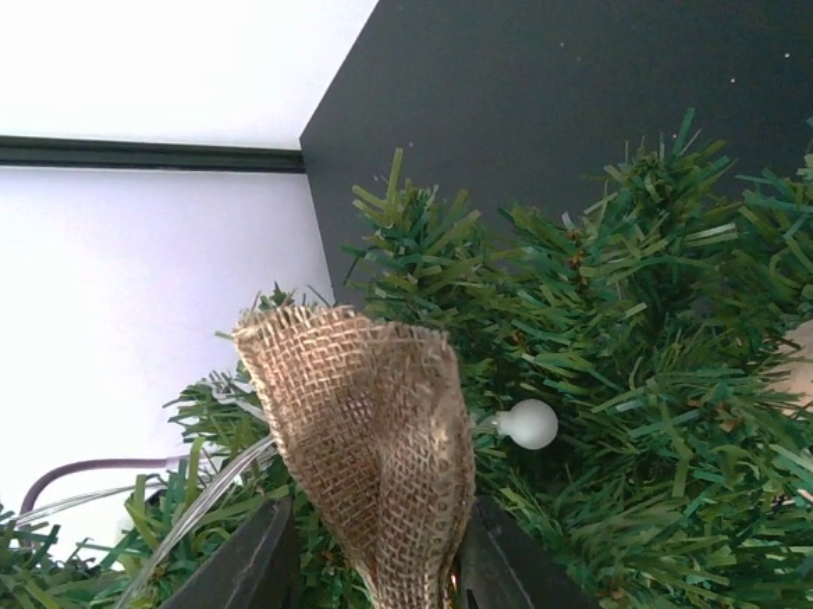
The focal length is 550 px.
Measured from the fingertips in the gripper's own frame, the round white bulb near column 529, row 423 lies 4.7 centimetres to the right, 2.5 centimetres down and 6.7 centimetres forward.
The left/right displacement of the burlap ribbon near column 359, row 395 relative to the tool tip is 0.3 centimetres to the left.
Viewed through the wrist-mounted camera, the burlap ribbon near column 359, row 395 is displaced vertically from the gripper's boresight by 2.2 centimetres up.
